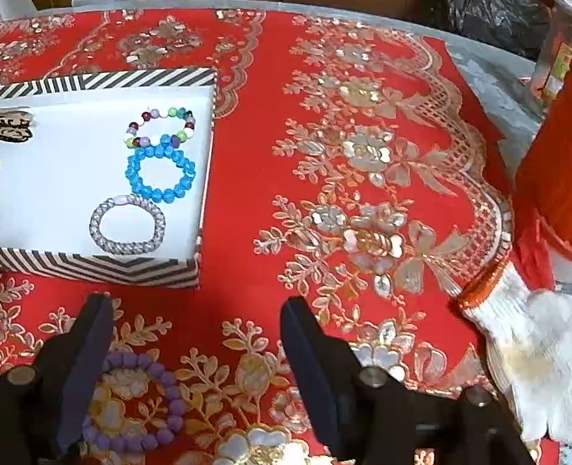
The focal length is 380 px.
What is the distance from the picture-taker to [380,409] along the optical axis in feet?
0.242

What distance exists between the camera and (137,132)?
0.326 m

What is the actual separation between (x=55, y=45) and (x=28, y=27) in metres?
0.154

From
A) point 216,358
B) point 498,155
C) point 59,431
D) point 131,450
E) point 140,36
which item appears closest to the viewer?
point 59,431

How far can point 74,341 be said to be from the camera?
0.084 meters

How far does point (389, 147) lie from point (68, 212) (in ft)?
0.970

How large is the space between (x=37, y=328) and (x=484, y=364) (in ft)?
1.009

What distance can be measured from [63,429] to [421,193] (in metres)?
0.313

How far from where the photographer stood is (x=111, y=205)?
26.9 centimetres

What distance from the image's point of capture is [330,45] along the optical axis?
0.478 metres

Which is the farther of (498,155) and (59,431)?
(498,155)

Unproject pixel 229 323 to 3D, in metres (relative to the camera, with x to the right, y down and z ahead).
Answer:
(-0.034, 0.057, 0.229)

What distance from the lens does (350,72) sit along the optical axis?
434mm

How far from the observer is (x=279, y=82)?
401mm

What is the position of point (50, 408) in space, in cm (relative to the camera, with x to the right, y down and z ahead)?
(-4.7, 3.9, 6.2)

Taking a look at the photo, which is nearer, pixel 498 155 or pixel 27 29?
pixel 498 155

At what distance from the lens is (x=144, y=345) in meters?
0.212
